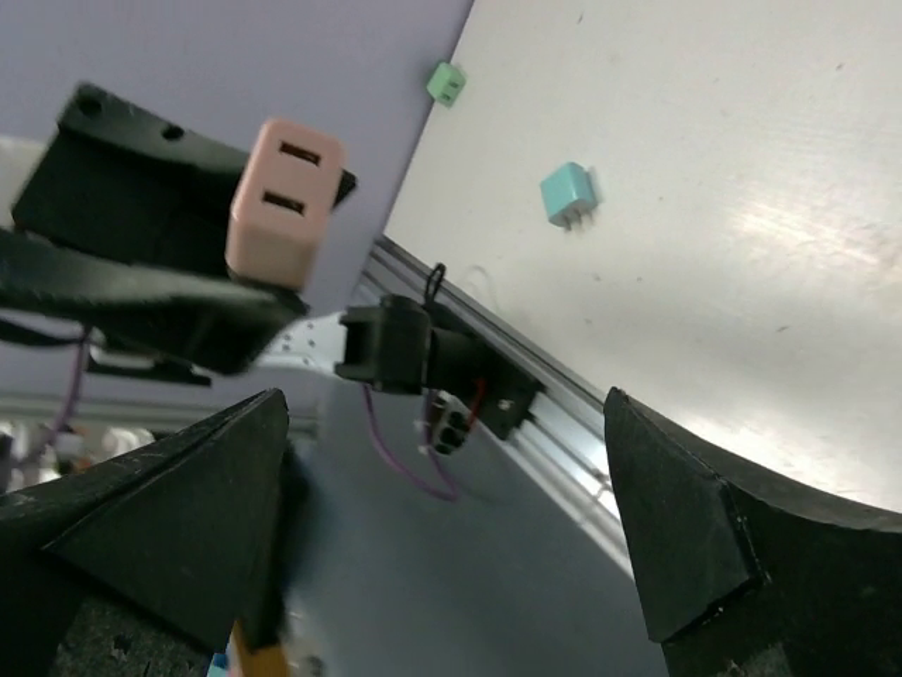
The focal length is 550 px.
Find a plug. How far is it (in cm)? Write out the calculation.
Location: (283, 200)
Edge pixels: (261, 282), (304, 126)
Apparent span = sqrt((304 - 261)^2 + (282 - 126)^2) = 162 px
Real span ≈ 5.0 cm
Depth = focal length * real span / apparent span = 550 * 5.0 / 162 = 17.0 cm
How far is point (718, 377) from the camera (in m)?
0.395
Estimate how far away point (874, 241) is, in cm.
33.5
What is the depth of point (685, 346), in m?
0.418
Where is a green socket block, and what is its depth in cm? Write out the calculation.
Location: (446, 83)
Edge pixels: (436, 100), (455, 68)
Apparent span = sqrt((455 - 436)^2 + (100 - 68)^2) = 37 px
Real span ≈ 4.7 cm
Depth = focal length * real span / apparent span = 550 * 4.7 / 37 = 69.9 cm
